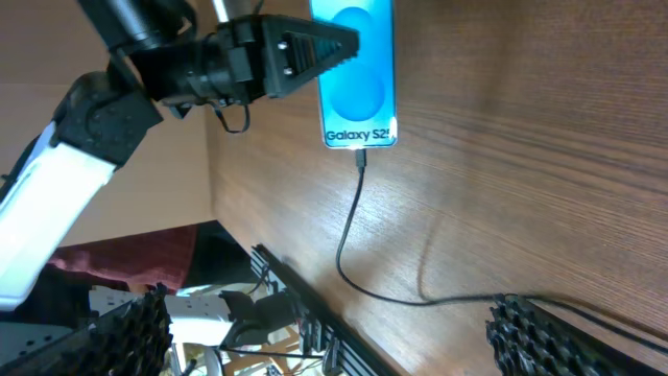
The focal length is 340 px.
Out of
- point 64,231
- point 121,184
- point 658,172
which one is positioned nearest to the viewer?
point 658,172

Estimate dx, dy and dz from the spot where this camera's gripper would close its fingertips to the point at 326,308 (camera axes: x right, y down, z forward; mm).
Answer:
(-8, 172, 482)

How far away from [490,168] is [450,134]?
5.2 centimetres

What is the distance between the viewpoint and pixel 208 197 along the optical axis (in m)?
1.031

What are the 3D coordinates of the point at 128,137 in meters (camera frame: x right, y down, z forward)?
(-0.186, -0.046, 0.310)

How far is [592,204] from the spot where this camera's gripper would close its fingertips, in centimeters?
24.4

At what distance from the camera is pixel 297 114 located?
0.560 metres

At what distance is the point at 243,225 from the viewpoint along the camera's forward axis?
0.849 m

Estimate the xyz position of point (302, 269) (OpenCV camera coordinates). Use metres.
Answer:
(-0.054, 0.154, 0.629)

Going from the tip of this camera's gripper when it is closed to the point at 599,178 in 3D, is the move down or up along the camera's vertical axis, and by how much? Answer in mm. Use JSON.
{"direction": "up", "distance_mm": 41}

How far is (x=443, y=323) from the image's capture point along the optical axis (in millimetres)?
376

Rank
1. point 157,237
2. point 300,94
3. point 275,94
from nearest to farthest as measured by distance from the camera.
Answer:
point 275,94 < point 300,94 < point 157,237

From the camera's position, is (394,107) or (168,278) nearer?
(394,107)

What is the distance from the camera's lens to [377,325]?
0.471 meters

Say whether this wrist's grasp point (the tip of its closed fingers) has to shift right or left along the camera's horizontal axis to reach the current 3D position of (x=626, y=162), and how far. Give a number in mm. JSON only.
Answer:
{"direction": "right", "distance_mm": 199}

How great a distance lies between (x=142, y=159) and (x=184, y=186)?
0.436 ft

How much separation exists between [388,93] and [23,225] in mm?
351

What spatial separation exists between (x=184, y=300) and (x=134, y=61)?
13.41 inches

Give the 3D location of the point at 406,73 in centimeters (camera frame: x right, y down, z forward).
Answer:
(8.2, -12.2, 36.5)

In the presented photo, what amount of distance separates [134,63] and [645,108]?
40.1 centimetres

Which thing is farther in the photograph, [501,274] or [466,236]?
[466,236]

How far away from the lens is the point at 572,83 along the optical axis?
24.3 cm

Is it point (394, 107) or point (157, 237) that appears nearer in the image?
point (394, 107)

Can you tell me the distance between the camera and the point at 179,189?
979 millimetres

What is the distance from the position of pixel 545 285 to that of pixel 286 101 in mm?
457

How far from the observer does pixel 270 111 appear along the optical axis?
25.06 inches

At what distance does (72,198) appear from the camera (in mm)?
313
